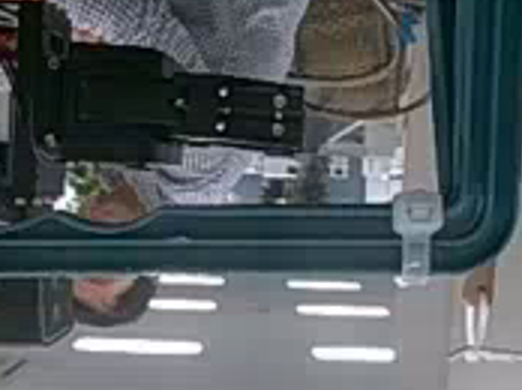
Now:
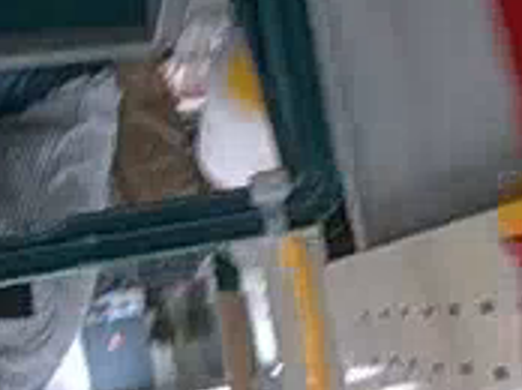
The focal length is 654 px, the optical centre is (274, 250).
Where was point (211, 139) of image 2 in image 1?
out of view
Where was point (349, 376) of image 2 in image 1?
out of view
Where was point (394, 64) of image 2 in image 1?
out of view
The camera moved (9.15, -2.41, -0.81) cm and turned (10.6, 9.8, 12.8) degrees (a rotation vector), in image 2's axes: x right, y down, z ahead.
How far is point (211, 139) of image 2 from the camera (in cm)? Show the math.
Same point in image 1: out of view, so can't triangulate
Depth by eye ≈ 25.8 cm
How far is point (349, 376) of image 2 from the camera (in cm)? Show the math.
Same point in image 1: out of view, so can't triangulate
Depth by eye ≈ 47.7 cm
